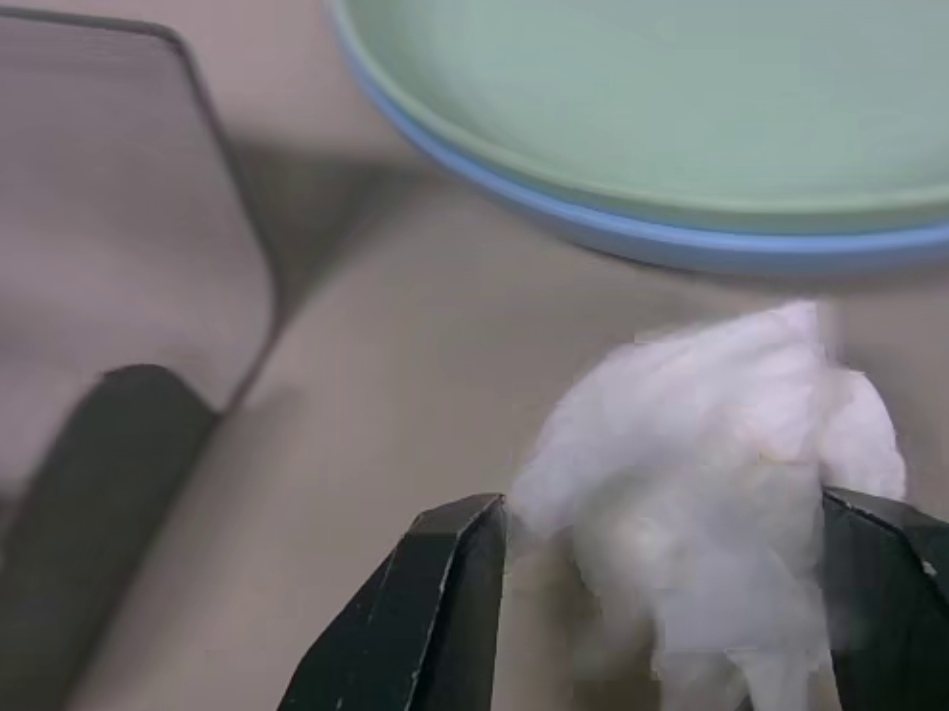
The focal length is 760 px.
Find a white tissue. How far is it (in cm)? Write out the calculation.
Pixel: (677, 468)
Endpoints: (645, 343), (808, 698)
Apparent size = sqrt((808 - 645)**2 + (698 - 343)**2) = 391 px
True size ~ 5.2 cm
Distance from the camera = focal length * true size / apparent size = 760 * 5.2 / 391 = 10.1 cm
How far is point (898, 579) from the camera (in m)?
0.077
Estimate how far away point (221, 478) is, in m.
0.131
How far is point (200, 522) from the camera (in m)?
0.128
